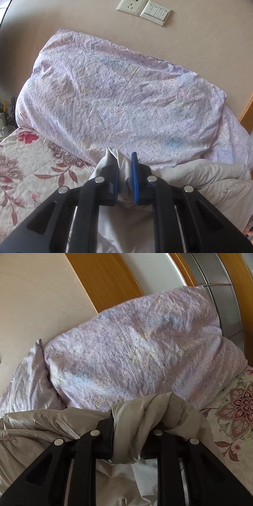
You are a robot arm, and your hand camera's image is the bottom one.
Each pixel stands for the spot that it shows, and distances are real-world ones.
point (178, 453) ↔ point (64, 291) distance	0.475 m
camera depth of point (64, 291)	0.282 m
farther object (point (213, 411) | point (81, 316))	point (81, 316)
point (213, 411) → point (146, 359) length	0.209 m
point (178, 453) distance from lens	0.060 m
